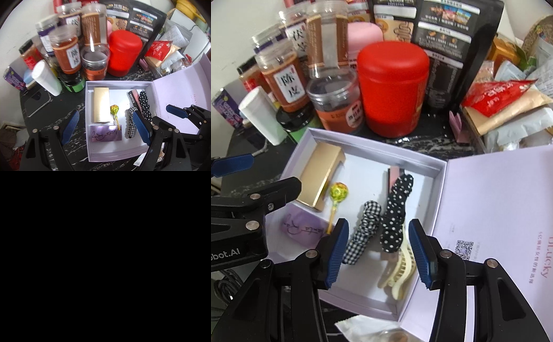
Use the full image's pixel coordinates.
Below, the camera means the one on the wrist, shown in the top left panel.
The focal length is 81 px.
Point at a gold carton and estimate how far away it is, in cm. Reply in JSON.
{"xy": [102, 105], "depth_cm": 21.4}
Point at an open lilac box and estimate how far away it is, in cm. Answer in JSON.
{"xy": [119, 83], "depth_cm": 23.9}
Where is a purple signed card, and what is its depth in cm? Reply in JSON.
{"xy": [106, 133], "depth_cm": 20.2}
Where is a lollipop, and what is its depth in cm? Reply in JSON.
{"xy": [115, 111], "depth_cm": 22.6}
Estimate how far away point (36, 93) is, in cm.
23.8
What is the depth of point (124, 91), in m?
0.278
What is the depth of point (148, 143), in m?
0.061
